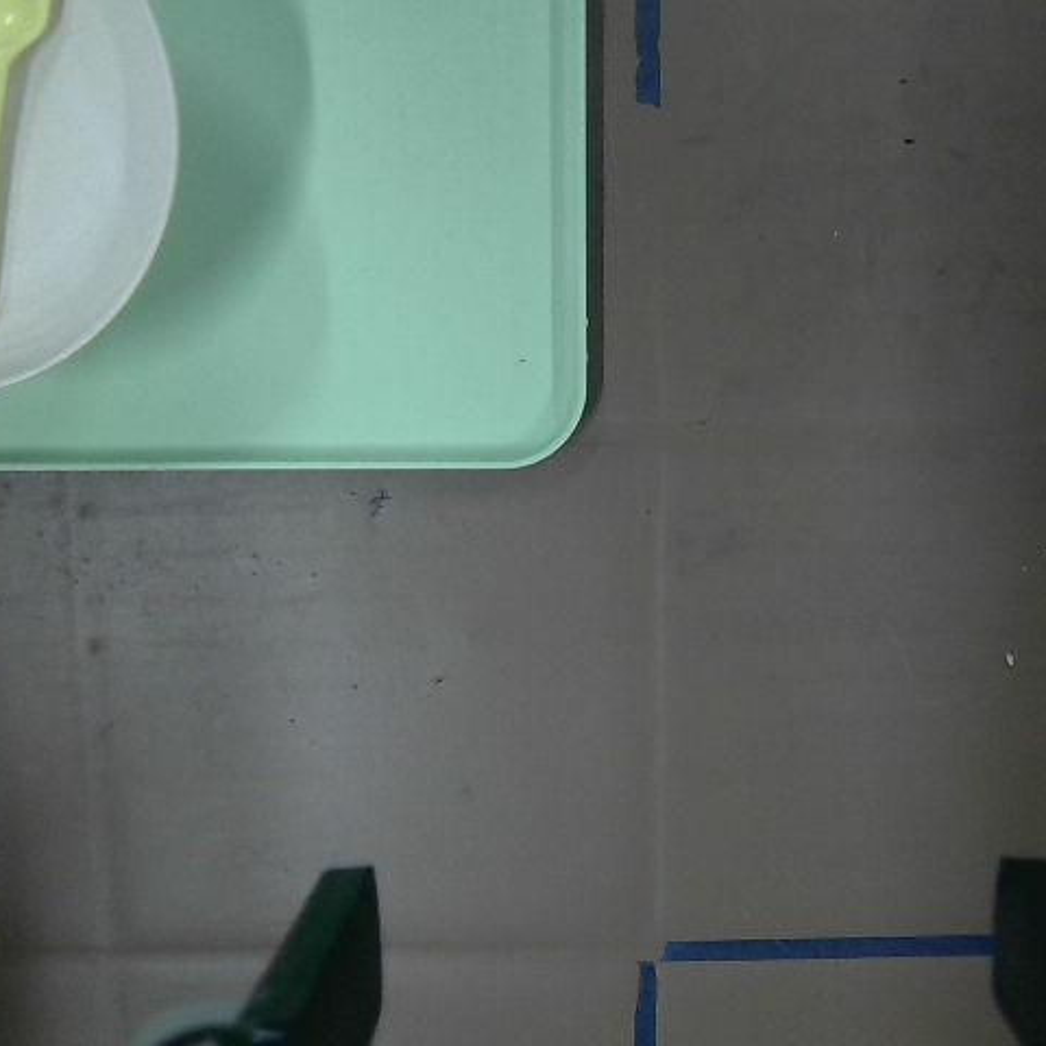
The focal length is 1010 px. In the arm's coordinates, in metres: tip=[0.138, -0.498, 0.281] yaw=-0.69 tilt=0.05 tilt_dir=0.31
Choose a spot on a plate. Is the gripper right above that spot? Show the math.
Plate: pixel (90, 153)
Where the gripper would land: (622, 620)
Error right in the picture ≈ -0.210 m
Error up in the picture ≈ 0.199 m
Picture right, in the arm's axes = (cos(yaw), sin(yaw)) = (cos(-0.69), sin(-0.69)) = (0.771, -0.637)
Picture up, in the arm's axes = (-sin(yaw), cos(yaw)) = (0.637, 0.771)
Move = error right × picture right + error up × picture up = -0.210 × (0.771, -0.637) + 0.199 × (0.637, 0.771) = (-0.035, 0.287) m
New position = tip + move = (0.138, -0.498) + (-0.035, 0.287) = (0.103, -0.211) m
Length of the move = √((-0.035)² + 0.287²) = 0.289 m
Lined up (within 0.02 m)? 0.289 ≥ 0.02, so no
